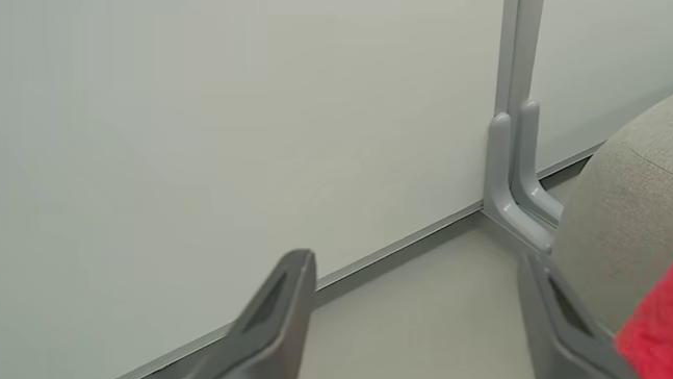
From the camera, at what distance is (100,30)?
0.517 m

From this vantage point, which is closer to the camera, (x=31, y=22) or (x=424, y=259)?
(x=31, y=22)

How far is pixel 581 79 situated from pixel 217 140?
2.117ft

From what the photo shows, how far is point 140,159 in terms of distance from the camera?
0.586 metres

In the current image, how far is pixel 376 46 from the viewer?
663mm

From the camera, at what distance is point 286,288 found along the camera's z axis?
9.9cm

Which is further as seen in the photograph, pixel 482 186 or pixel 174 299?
pixel 482 186

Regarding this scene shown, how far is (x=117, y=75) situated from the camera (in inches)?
21.21

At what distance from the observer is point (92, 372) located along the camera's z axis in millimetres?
668

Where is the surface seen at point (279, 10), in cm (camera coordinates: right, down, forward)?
(-5.8, -18.8, 58.9)

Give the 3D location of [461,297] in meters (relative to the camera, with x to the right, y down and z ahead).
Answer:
(0.211, 0.179, 0.826)

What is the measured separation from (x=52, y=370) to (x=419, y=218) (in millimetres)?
562

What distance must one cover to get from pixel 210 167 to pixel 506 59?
0.465 metres

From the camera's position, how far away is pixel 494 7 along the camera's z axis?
2.382ft

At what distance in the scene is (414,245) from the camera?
0.946m

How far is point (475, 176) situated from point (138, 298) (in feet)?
1.823

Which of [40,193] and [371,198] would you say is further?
[371,198]
